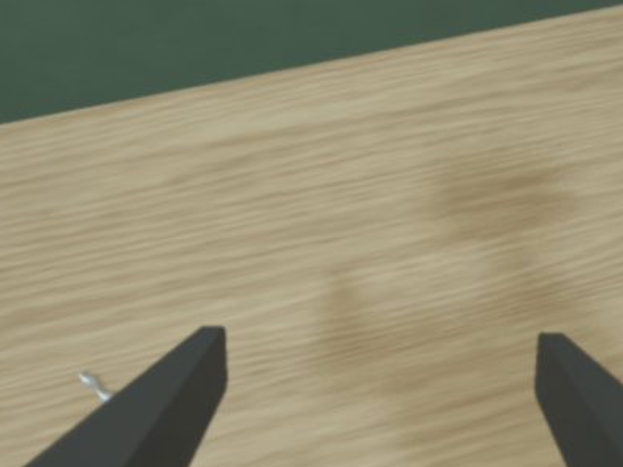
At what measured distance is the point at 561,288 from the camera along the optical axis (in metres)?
0.260

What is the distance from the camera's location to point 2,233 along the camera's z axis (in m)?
0.290

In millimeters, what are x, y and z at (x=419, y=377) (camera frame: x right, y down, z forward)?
(43, 57, 248)

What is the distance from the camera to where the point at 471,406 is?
241mm

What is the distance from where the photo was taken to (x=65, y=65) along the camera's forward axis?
1.989 feet

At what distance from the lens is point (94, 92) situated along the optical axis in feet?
2.112

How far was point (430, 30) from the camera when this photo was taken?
65.8 centimetres

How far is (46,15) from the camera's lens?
55.3 cm

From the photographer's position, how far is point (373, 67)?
12.56 inches

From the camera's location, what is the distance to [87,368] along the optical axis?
10.24 inches
